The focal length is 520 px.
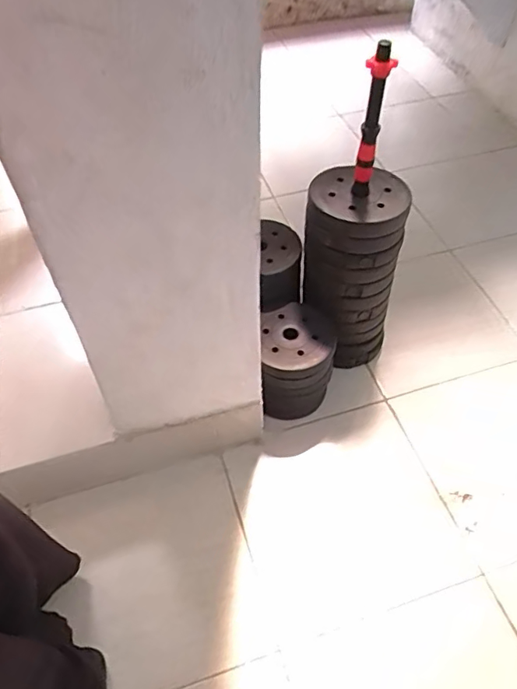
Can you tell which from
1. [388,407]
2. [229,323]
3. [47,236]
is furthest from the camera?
[388,407]

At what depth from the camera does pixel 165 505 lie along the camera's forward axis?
1063 millimetres

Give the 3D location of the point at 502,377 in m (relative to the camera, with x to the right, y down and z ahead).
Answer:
(0.600, 0.081, 1.272)

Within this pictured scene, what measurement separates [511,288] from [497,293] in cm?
5.5

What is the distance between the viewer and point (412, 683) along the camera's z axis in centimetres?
90.9

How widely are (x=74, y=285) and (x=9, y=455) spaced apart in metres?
0.50

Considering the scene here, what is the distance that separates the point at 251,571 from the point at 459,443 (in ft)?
1.74

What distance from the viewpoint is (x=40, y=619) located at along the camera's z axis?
0.92 meters

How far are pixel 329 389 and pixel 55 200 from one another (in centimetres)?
80.4

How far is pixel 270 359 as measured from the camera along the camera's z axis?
105.9cm

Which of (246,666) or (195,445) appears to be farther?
(195,445)

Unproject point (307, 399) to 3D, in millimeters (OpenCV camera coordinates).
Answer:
(110, 123, 1155)

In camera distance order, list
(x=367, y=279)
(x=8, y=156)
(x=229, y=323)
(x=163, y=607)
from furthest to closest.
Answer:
(x=367, y=279) > (x=163, y=607) > (x=229, y=323) > (x=8, y=156)

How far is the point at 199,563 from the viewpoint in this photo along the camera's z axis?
992mm

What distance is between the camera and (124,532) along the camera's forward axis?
1.03 meters

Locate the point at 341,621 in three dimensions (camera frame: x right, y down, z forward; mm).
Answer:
(160, 536, 998)

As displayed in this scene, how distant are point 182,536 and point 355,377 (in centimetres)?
54.5

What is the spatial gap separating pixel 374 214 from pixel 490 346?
0.57 m

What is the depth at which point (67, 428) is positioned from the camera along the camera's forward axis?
40.08 inches

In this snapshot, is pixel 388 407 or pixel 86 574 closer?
pixel 86 574

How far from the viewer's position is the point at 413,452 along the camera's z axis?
116.2cm

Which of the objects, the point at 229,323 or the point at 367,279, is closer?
the point at 229,323

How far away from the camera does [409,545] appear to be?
1.06 metres
